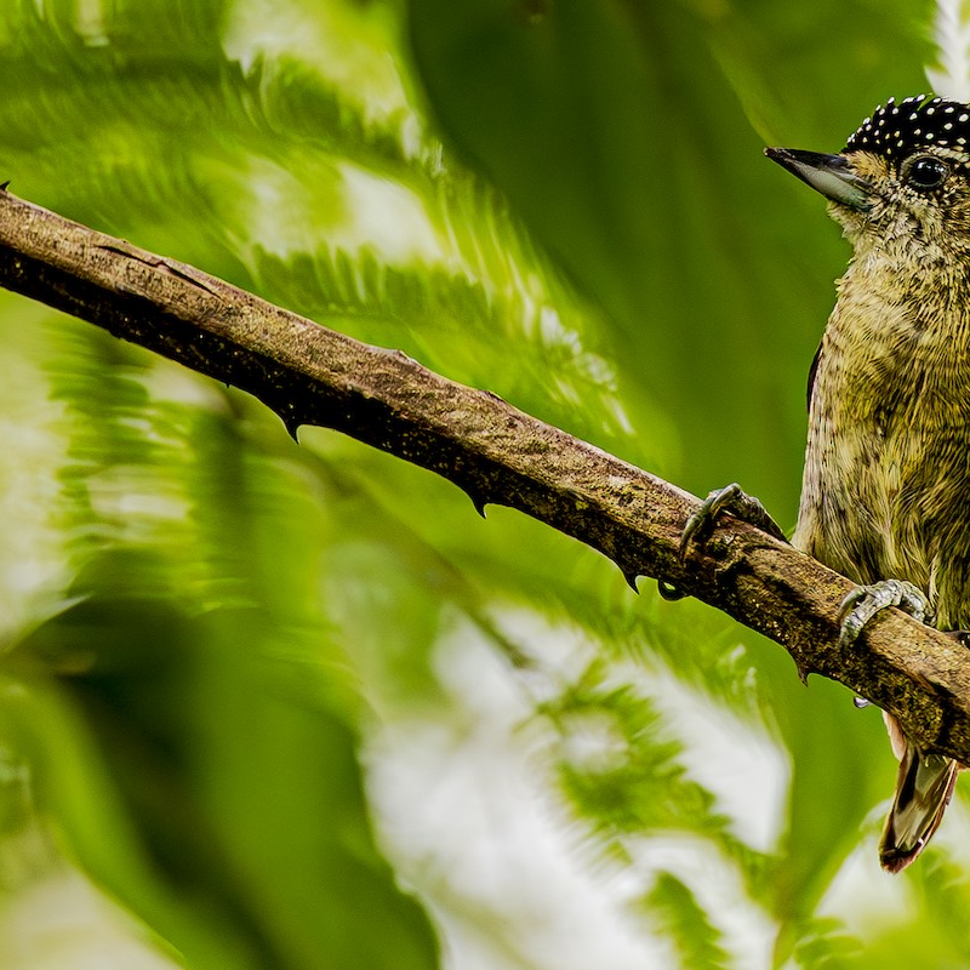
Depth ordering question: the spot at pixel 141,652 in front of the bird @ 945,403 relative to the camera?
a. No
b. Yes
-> b.
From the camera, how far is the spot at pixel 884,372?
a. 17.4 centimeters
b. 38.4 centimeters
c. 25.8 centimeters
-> c.
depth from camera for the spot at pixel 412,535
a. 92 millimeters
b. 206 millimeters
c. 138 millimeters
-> b.
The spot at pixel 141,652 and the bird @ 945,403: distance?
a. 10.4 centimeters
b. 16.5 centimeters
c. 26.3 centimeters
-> a.
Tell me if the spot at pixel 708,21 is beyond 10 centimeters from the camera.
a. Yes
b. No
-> a.
